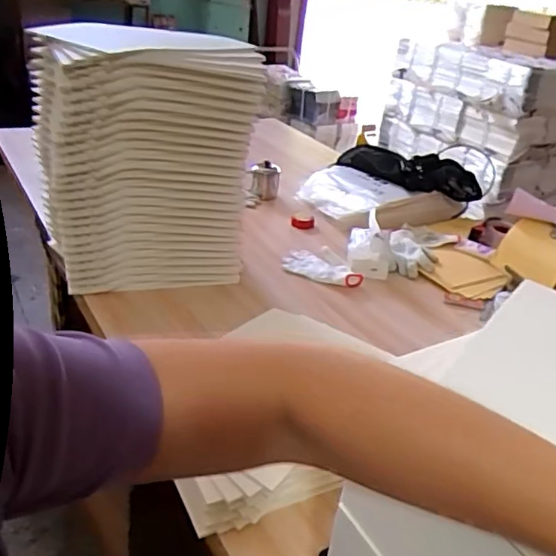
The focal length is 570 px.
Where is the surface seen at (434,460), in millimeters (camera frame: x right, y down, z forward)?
(81, 95, 296)

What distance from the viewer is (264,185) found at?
5.413ft

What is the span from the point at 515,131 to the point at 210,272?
202.4 cm

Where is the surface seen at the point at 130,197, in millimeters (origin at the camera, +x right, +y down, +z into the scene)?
(-281, -152, 1084)

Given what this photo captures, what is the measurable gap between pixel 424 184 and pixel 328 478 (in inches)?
41.00

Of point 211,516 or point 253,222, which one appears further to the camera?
point 253,222

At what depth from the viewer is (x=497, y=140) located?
2.726 m

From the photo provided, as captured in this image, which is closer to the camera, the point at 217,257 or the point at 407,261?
the point at 217,257

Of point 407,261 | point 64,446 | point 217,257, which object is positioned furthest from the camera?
point 407,261

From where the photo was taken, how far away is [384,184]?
159.2cm

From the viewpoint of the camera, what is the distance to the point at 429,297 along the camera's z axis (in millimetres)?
1318

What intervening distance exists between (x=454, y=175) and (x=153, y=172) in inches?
36.81

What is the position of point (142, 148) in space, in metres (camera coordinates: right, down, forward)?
(-0.246, -0.235, 1.033)

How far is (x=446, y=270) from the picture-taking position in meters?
1.354

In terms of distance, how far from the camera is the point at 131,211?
43.34 inches

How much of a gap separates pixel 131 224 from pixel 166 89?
0.911 ft

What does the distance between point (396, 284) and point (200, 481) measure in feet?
2.601

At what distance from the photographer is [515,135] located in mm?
2684

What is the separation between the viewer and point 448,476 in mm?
296

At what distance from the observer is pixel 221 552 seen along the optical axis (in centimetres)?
71.2

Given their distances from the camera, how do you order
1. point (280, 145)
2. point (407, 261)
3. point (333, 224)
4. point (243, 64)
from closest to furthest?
point (243, 64) < point (407, 261) < point (333, 224) < point (280, 145)

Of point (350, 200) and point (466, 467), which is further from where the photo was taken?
point (350, 200)

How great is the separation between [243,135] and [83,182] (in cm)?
31.3
